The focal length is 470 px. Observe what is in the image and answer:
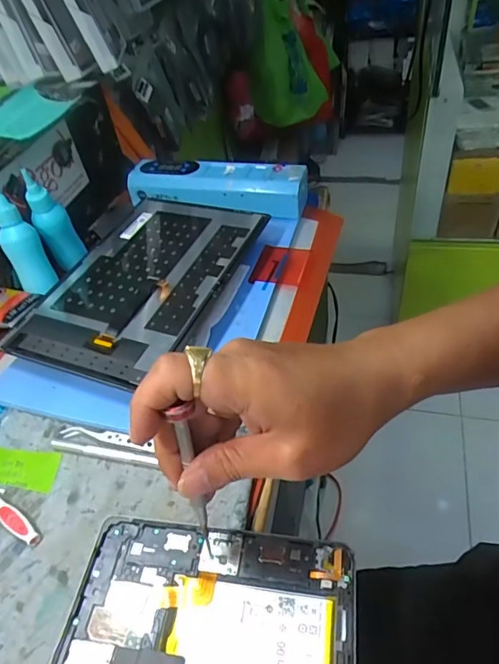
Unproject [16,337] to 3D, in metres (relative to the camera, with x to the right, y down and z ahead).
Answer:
(-0.201, 0.005, 0.411)

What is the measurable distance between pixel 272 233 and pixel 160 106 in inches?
17.34

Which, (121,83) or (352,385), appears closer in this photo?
(352,385)

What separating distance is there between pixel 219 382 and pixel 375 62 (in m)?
2.45

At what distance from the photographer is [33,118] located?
18.60 inches

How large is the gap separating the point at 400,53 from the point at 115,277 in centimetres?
218.5

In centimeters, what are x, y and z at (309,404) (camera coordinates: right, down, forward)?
(2.9, 3.5, 22.7)

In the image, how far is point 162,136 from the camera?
33.89 inches

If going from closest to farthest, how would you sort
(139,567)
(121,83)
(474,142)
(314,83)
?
(139,567) → (121,83) → (474,142) → (314,83)

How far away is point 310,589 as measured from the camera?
0.922 ft

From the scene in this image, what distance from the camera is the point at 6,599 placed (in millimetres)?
300

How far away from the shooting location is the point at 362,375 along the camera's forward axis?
0.25m

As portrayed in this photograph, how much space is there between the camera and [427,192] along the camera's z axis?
114.2cm

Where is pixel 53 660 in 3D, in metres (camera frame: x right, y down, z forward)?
(-0.110, 0.185, 0.267)

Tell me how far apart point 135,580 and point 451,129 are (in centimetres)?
98.8

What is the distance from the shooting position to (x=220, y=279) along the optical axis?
432mm

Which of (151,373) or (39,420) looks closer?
(151,373)

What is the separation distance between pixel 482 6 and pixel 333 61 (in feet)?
2.12

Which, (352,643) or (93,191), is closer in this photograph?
(352,643)

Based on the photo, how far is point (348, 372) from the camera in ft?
0.81

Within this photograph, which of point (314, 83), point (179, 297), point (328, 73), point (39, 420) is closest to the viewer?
point (39, 420)

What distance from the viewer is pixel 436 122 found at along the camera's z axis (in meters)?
0.92

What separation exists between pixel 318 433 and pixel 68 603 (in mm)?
197
